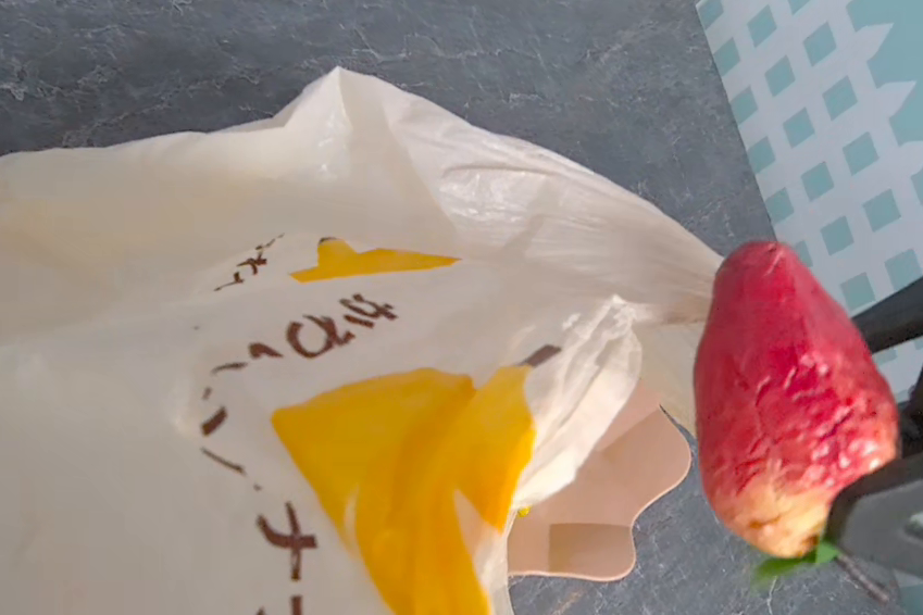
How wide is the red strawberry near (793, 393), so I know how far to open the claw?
4.2 cm
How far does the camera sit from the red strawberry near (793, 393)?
16.2 cm
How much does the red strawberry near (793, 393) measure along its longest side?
6.8 cm
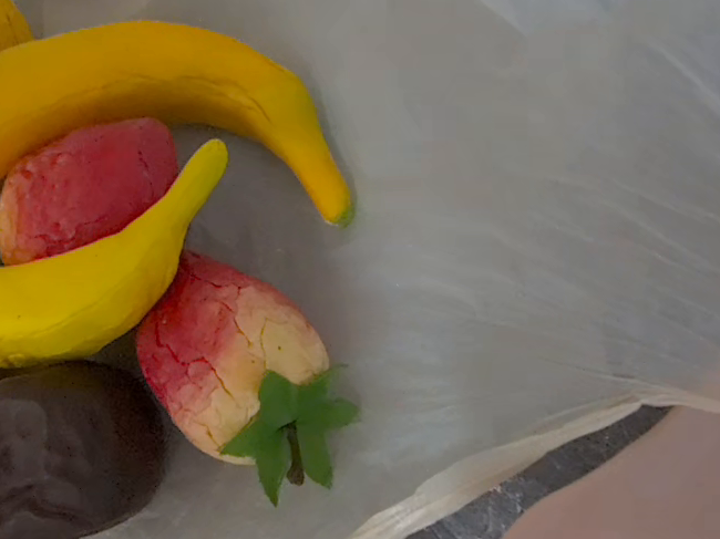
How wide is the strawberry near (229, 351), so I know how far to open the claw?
6.4 cm
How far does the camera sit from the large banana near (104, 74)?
25.1 cm
